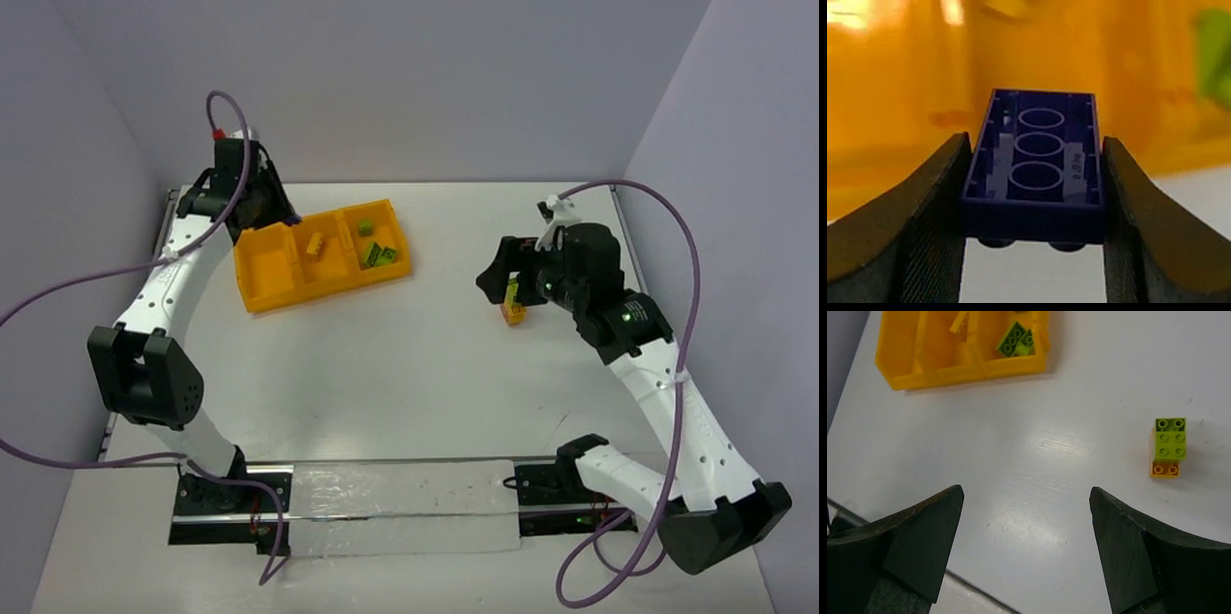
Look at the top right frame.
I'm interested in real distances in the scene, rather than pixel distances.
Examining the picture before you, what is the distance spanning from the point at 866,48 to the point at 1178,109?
0.593 feet

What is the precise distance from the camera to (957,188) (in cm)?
12.6

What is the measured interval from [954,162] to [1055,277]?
0.289 meters

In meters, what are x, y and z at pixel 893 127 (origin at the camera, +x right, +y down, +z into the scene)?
(-0.079, -0.015, 0.358)

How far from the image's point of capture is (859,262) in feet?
0.250

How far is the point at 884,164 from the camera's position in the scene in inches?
13.74

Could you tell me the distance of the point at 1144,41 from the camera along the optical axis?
0.320m

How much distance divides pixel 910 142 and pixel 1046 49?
0.330 feet

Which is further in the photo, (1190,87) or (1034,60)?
(1034,60)

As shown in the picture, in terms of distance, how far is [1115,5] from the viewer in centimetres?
35.5

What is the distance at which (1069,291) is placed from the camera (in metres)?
0.406

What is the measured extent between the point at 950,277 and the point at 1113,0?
273 mm

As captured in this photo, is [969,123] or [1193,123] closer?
[969,123]

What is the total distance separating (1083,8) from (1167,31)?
8.1cm

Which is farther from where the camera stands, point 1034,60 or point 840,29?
point 1034,60

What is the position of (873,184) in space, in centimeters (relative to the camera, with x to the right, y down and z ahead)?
(-8.0, 1.6, 32.1)

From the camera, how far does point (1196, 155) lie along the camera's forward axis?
0.360 m

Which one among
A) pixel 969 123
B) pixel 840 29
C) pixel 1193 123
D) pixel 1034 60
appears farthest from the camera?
pixel 1034 60

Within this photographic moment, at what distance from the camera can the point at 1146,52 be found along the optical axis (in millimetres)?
320

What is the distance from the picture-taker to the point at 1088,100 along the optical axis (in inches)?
6.86

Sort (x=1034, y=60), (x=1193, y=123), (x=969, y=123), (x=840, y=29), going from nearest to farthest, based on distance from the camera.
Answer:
(x=969, y=123) < (x=1193, y=123) < (x=840, y=29) < (x=1034, y=60)

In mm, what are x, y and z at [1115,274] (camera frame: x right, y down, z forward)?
(15, 21, 108)

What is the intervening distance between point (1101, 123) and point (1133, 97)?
48 millimetres
